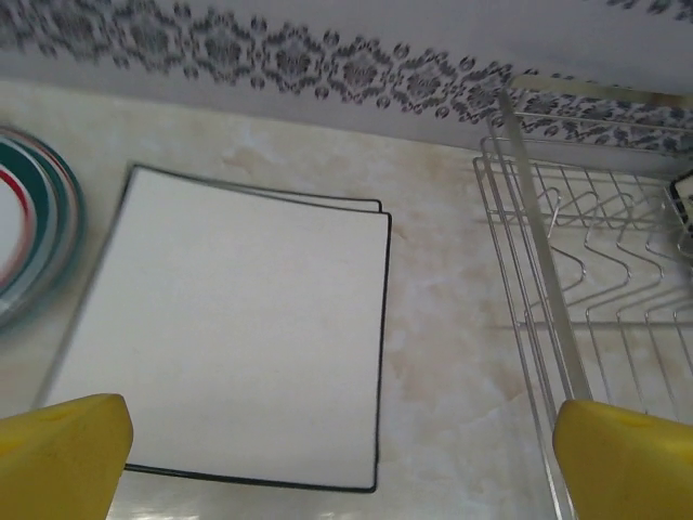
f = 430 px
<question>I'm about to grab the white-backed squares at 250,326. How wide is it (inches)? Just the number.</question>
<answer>8.7</answer>
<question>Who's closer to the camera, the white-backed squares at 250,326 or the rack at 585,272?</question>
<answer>white-backed squares</answer>
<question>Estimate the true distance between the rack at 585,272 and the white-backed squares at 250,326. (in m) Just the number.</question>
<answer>0.328</answer>
